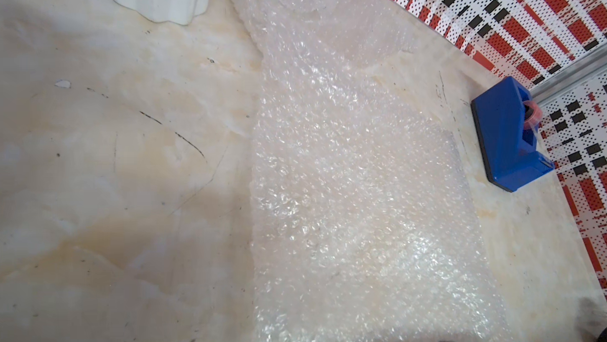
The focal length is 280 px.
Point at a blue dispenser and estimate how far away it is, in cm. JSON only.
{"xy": [516, 164], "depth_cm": 39.3}
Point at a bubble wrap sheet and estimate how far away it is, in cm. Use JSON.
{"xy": [373, 277], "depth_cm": 23.8}
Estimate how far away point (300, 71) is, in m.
0.275
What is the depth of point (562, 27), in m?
0.573
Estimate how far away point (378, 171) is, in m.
0.287
